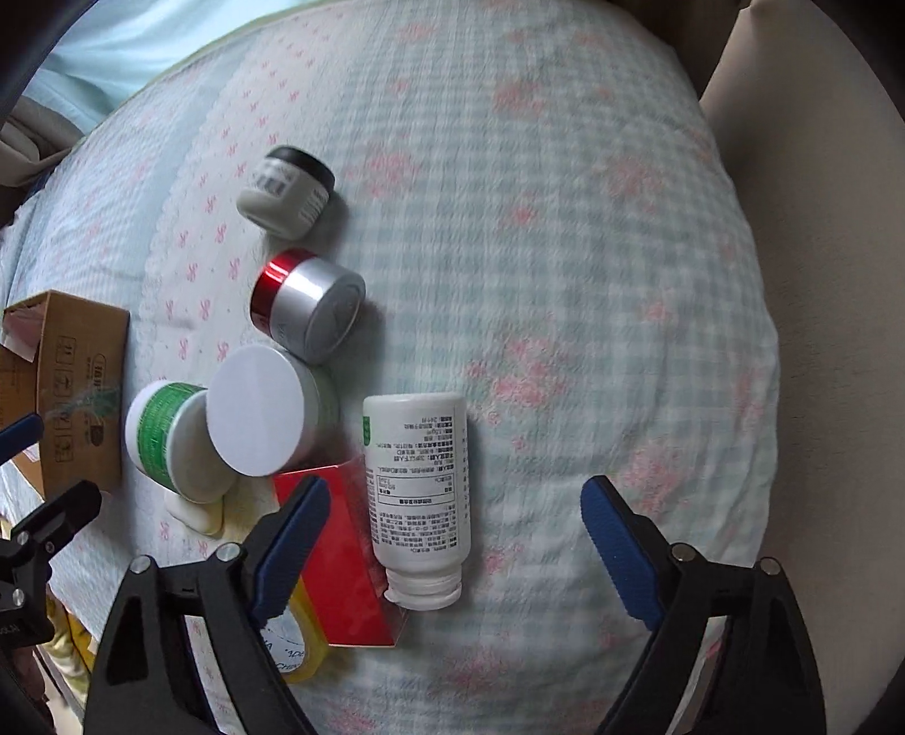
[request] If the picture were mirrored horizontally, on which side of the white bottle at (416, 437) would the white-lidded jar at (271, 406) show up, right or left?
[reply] right
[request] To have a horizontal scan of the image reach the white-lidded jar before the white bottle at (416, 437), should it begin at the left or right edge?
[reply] left
